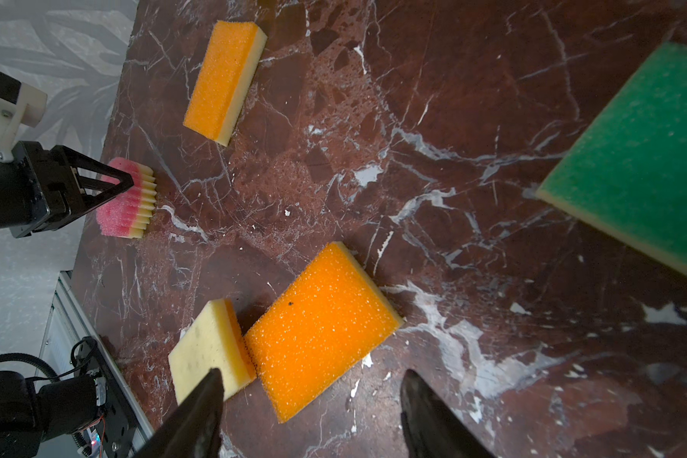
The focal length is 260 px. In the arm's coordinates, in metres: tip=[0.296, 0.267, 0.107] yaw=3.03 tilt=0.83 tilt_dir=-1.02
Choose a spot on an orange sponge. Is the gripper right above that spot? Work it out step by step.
Orange sponge: pixel (332, 317)
Going straight down, the gripper lands at: (381, 340)
Offset right in the image ≈ -0.034 m
Offset up in the image ≈ 0.009 m
Image right, in the arm's axes = (cos(yaw), sin(yaw)) = (cos(3.03), sin(3.03)) = (-0.994, 0.111)
Image up, in the arm's axes = (-sin(yaw), cos(yaw)) = (-0.111, -0.994)
Move = offset right × image right + offset up × image up = -0.034 × (-0.994, 0.111) + 0.009 × (-0.111, -0.994) = (0.033, -0.013) m
Goal = tip + move = (0.296, 0.267) + (0.033, -0.013) = (0.329, 0.254) m
Length of the move = √(0.033² + (-0.013)²) = 0.035 m
Lined up (within 0.02 m)? 0.035 ≥ 0.02, so no
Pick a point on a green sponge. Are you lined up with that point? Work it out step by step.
Green sponge: pixel (611, 176)
Going straight down, the gripper lands at: (381, 340)
Offset right in the image ≈ 0.104 m
Offset up in the image ≈ 0.076 m
Image right, in the arm's axes = (cos(yaw), sin(yaw)) = (cos(3.03), sin(3.03)) = (-0.994, 0.111)
Image up, in the arm's axes = (-sin(yaw), cos(yaw)) = (-0.111, -0.994)
Move = offset right × image right + offset up × image up = 0.104 × (-0.994, 0.111) + 0.076 × (-0.111, -0.994) = (-0.112, -0.064) m
Goal = tip + move = (0.296, 0.267) + (-0.112, -0.064) = (0.184, 0.203) m
Length of the move = √((-0.112)² + (-0.064)²) = 0.129 m
Lined up (within 0.02 m)? 0.129 ≥ 0.02, so no
